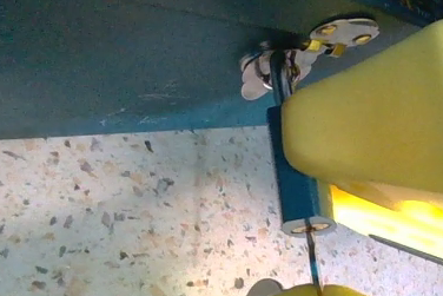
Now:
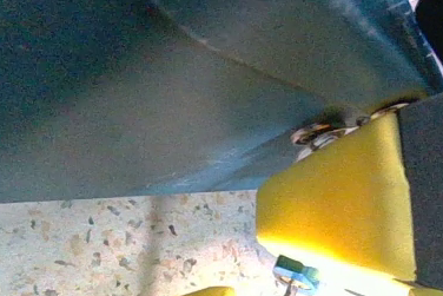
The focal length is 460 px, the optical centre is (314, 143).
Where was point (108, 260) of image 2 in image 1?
[68, 161]
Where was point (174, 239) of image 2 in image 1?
[150, 156]
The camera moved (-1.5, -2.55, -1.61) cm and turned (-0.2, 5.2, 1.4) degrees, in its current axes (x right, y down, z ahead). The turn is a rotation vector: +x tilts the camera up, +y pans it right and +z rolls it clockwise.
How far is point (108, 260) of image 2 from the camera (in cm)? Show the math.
Same point in image 1: (68, 161)
Lens distortion: small
Without the rotation = (68, 161) rotated by (0.2, -5.2, -1.4) degrees = (12, 167)
Parallax in x = 12 - 108 = -96 px
Pixels from centre = 12 - 314 = -302 px
Depth = (focal length * move right - pixels from centre * move ahead) / parallax = (460 * (-1.5) - (-302) * (-1.61)) / (-96) = (-690 - 486.22) / (-96) = -1176.22 / (-96) = 12.3 cm
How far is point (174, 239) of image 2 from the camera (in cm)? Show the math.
Same point in image 1: (150, 156)
Lens distortion: small
Without the rotation = (150, 156) rotated by (0.2, -5.2, -1.4) degrees = (102, 160)
Parallax in y = 160 - 239 = -79 px
Pixels from centre = 160 - 143 = 17 px
Depth = (focal length * move down - pixels from centre * move ahead) / parallax = (460 * (-2.55) - 17 * (-1.61)) / (-79) = (-1173 - (-27.37)) / (-79) = -1145.63 / (-79) = 14.5 cm
